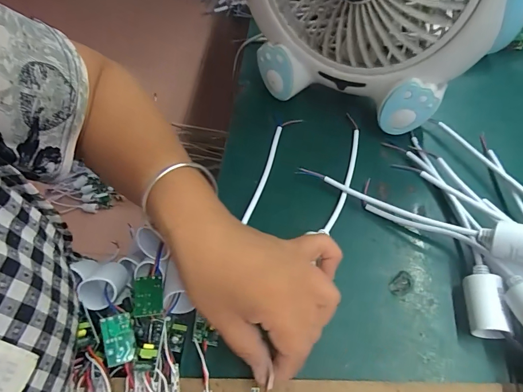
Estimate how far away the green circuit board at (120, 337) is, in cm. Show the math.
Edge pixels: (113, 315), (123, 365)
Physical span ~ 3.8 cm
Apparent span = sqrt((123 - 113)**2 + (365 - 315)**2) = 51 px
Focal length ~ 360 px
Depth = focal length * physical span / apparent span = 360 * 3.8 / 51 = 26.8 cm
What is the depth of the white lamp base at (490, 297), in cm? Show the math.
Edge pixels: (480, 265), (492, 339)
Physical span ~ 5.7 cm
Apparent span = sqrt((492 - 480)**2 + (339 - 265)**2) = 75 px
Depth = focal length * physical span / apparent span = 360 * 5.7 / 75 = 27.4 cm
